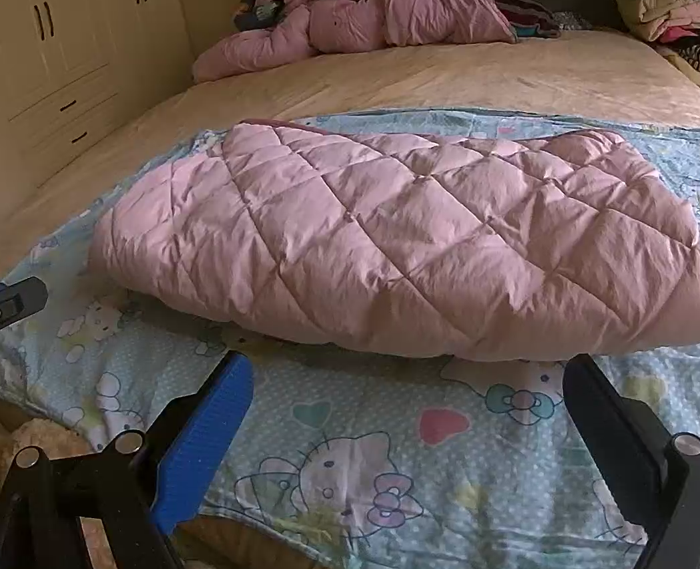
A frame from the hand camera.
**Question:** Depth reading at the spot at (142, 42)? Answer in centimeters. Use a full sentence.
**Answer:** The camera is separated from the spot at (142, 42) by 215.7 cm.

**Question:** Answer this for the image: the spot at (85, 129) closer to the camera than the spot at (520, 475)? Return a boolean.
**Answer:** false

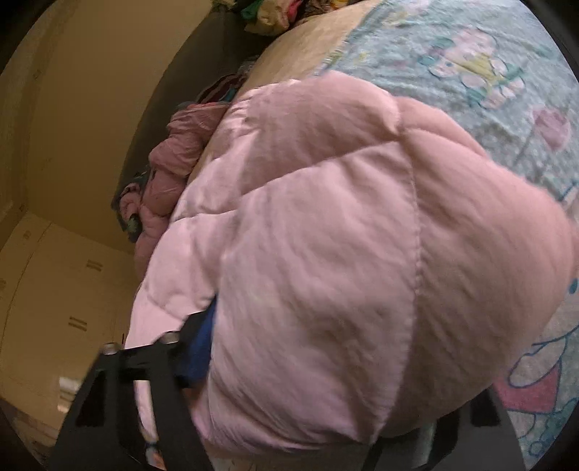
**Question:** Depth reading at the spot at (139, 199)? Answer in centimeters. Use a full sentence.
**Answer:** The camera is separated from the spot at (139, 199) by 133.7 cm.

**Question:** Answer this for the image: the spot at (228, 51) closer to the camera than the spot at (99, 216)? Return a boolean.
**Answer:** true

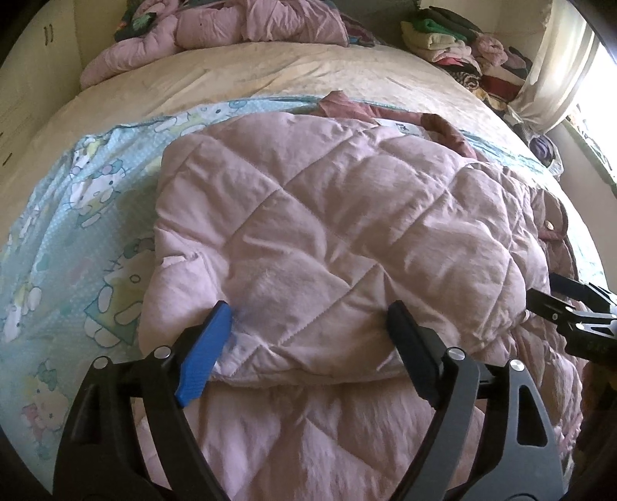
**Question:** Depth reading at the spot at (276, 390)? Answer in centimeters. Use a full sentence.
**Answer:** The camera is separated from the spot at (276, 390) by 10.8 cm.

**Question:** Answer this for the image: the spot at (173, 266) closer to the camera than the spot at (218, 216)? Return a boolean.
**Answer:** true

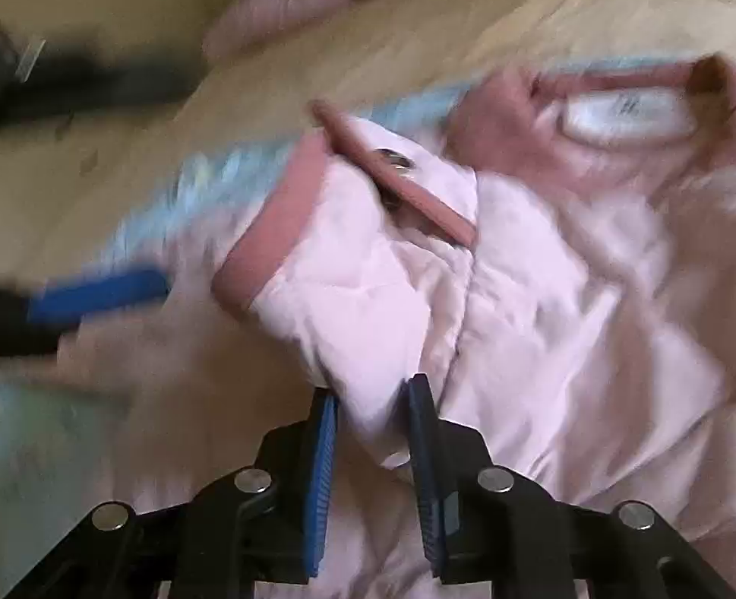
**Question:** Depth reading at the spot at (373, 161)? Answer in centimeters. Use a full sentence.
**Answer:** The camera is separated from the spot at (373, 161) by 16.9 cm.

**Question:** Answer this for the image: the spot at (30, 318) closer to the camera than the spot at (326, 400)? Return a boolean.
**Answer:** false

